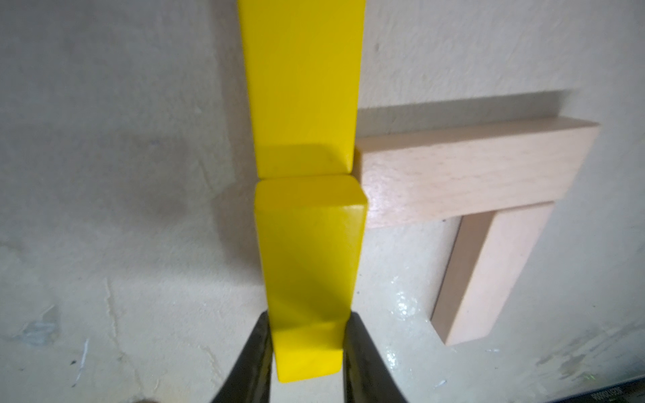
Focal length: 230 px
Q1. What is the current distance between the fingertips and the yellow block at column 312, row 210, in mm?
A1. The yellow block at column 312, row 210 is 55 mm away.

